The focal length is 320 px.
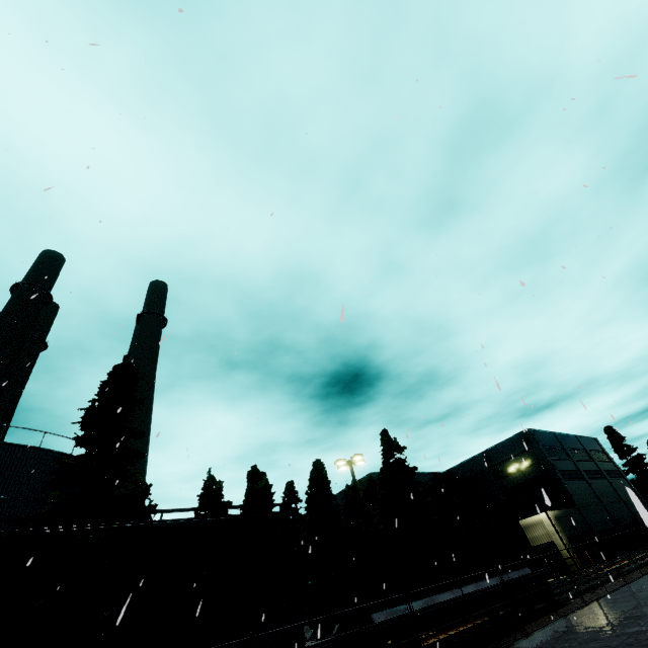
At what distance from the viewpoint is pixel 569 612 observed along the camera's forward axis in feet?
47.2

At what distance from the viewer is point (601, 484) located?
47.1 meters

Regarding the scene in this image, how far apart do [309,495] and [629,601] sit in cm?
2828

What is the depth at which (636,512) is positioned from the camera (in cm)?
4722

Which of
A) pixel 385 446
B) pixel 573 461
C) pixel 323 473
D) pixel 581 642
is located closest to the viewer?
pixel 581 642

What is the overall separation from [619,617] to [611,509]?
4586 cm

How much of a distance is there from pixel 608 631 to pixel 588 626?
1.51 meters

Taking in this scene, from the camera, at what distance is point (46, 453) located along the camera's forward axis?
21281 mm

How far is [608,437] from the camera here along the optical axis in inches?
2773

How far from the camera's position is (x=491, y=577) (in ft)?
47.2

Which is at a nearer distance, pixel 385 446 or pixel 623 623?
pixel 623 623

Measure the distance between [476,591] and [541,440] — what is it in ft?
133

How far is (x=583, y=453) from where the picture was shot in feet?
168

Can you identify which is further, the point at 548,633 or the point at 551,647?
the point at 548,633

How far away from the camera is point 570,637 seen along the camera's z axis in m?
10.1

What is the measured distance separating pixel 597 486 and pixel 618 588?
38420mm

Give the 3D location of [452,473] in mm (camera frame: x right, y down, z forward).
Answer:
(20939, 24415, 52969)

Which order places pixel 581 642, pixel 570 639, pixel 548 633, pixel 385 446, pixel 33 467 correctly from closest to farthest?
pixel 581 642 → pixel 570 639 → pixel 548 633 → pixel 33 467 → pixel 385 446

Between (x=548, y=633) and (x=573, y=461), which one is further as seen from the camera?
(x=573, y=461)

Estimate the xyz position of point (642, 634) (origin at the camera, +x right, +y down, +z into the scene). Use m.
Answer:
(8.40, 8.19, 8.55)

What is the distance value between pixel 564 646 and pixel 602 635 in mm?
1190

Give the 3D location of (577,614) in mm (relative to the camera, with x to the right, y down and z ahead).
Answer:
(10207, 11674, 13039)

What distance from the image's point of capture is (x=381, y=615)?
10945mm
